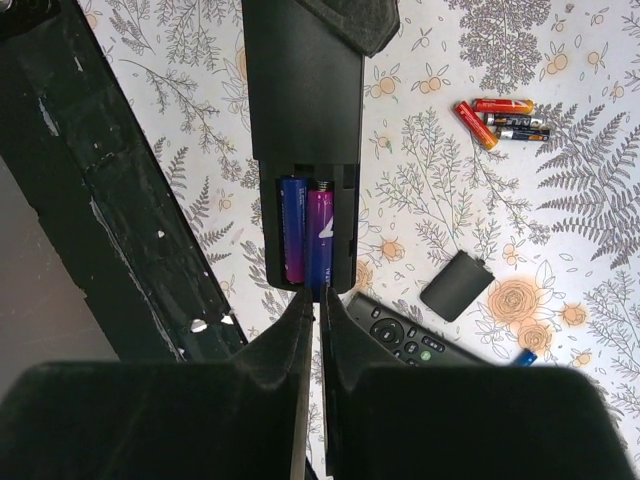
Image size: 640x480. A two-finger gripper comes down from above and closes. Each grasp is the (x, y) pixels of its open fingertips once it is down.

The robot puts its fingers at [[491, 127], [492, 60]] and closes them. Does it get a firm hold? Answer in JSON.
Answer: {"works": false, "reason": "finger_hits_object"}

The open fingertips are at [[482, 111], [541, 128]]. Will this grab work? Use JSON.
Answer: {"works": false, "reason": "too_narrow"}

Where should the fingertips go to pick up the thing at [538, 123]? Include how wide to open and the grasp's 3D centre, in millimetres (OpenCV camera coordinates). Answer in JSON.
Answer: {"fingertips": [[500, 82], [504, 160]], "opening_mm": 59, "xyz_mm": [143, -96, 306]}

